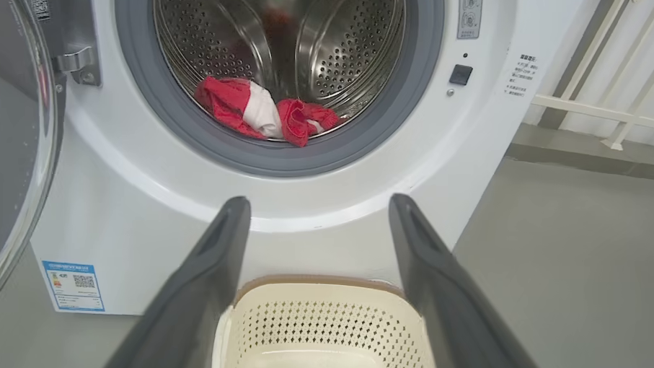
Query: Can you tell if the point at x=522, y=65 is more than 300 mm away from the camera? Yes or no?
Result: yes
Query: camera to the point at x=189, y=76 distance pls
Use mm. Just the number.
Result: 481
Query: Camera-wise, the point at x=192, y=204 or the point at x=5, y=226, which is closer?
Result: point at x=5, y=226
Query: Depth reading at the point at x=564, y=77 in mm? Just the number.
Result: 1587
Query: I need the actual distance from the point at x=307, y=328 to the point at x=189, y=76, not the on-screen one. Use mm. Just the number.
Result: 440
